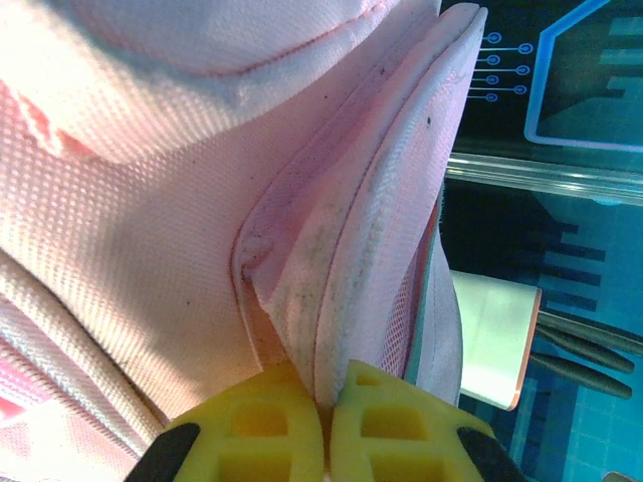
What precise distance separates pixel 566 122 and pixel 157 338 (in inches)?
27.13

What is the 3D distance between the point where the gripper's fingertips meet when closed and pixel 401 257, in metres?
0.035

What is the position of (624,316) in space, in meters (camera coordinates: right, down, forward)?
(0.463, 0.117, 0.591)

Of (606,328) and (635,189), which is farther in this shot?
(635,189)

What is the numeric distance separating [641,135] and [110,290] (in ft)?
2.388

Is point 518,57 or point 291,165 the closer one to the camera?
point 291,165

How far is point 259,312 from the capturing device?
86 millimetres

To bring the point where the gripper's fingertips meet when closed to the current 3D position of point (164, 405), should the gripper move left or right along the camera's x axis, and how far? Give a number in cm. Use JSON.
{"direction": "left", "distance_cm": 3.6}

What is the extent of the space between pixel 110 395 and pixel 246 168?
2.05 inches

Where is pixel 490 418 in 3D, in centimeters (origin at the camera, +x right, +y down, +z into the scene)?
(26.2, 27.5, 59.9)

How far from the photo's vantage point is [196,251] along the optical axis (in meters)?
0.077

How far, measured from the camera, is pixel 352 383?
78 millimetres

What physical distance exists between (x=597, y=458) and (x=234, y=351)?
664 millimetres

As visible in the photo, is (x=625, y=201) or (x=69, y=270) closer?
(x=69, y=270)

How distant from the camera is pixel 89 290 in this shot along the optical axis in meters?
0.065

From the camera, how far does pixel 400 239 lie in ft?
0.301

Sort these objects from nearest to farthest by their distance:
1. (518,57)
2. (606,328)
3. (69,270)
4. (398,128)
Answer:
(69,270)
(398,128)
(606,328)
(518,57)

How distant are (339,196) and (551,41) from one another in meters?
0.557

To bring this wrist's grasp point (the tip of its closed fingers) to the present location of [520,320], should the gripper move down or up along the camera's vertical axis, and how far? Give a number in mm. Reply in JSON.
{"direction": "down", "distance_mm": 50}

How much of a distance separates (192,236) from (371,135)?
42 mm

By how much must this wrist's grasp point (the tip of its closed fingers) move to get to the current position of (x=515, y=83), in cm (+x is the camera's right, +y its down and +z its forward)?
(28.2, -26.3, 47.2)

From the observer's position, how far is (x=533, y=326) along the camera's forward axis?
39.9 centimetres

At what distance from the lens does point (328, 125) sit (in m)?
0.093

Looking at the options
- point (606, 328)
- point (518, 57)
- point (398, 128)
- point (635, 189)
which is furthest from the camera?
point (635, 189)

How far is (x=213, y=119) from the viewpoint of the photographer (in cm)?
6.3

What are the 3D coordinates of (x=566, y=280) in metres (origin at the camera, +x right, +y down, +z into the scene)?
(0.403, 0.066, 0.639)

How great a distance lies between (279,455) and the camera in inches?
2.25
